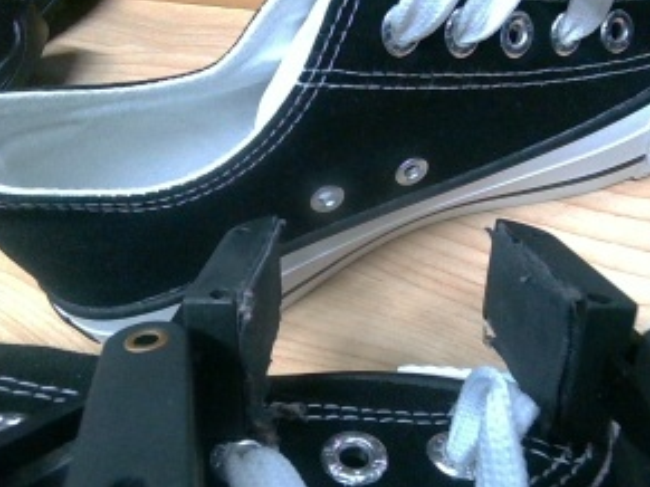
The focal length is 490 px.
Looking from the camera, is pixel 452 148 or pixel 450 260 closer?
pixel 452 148

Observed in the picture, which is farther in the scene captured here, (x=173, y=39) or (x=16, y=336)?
(x=173, y=39)

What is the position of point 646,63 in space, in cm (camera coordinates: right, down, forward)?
(8.6, -4.8, 12.6)

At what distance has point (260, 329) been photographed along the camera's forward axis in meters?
0.081

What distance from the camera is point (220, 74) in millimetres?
136

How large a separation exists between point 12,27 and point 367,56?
0.242m

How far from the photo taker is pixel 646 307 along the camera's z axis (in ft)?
0.416

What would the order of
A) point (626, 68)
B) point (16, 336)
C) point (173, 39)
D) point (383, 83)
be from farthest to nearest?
point (173, 39)
point (16, 336)
point (626, 68)
point (383, 83)

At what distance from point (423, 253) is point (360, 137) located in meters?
0.057

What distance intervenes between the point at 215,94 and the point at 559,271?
0.105 meters

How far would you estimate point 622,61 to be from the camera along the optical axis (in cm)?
12.4

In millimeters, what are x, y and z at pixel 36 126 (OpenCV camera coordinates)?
(-74, -30, 125)

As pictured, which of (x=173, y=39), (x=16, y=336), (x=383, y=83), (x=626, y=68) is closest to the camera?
(x=383, y=83)

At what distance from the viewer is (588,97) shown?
0.410 ft

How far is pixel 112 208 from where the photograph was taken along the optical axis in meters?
0.106

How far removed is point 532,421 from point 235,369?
4.9 centimetres

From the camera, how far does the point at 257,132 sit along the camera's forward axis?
0.340ft

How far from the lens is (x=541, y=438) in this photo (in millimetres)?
78

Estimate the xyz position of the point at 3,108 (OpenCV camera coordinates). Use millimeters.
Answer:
(-77, -32, 117)

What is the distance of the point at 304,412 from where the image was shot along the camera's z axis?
3.16 inches

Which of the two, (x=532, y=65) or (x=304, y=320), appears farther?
(x=304, y=320)

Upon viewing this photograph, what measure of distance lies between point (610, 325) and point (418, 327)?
7.2cm

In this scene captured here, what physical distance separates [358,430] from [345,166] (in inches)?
2.34
